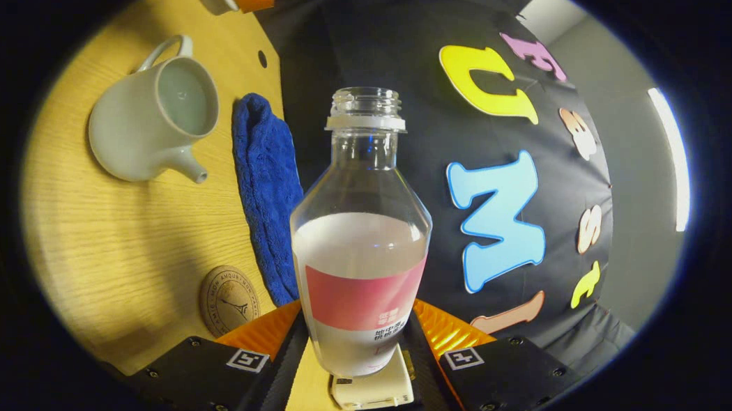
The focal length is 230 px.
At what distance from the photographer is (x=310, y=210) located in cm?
7.4

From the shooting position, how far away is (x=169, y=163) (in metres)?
0.081

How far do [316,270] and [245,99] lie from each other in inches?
11.65

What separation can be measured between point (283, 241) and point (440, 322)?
213 millimetres

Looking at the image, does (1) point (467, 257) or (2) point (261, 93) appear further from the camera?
(1) point (467, 257)

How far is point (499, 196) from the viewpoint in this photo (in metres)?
0.488

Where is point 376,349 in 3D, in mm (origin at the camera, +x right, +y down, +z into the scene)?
(7, 81, 89)

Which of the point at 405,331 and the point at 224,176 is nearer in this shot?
the point at 405,331

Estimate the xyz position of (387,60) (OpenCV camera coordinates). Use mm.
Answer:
(66, -440, 479)

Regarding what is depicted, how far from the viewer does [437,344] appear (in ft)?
0.250

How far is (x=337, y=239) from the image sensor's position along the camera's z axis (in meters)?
0.067

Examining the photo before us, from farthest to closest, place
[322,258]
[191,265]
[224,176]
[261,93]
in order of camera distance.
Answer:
[261,93]
[224,176]
[191,265]
[322,258]

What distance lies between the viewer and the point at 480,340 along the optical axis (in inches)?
2.84

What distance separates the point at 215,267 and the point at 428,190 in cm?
43.4

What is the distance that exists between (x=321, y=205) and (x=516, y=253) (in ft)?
2.035

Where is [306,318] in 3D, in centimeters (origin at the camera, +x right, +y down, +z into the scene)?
(-2.8, 6.3, 9.3)

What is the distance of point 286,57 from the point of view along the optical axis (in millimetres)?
456

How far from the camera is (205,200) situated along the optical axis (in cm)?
17.0

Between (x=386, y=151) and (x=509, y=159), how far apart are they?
567 millimetres

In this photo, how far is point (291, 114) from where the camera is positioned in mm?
486

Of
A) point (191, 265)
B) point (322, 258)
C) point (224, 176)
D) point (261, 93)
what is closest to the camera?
point (322, 258)

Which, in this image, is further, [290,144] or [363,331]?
[290,144]

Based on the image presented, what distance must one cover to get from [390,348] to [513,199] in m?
0.552
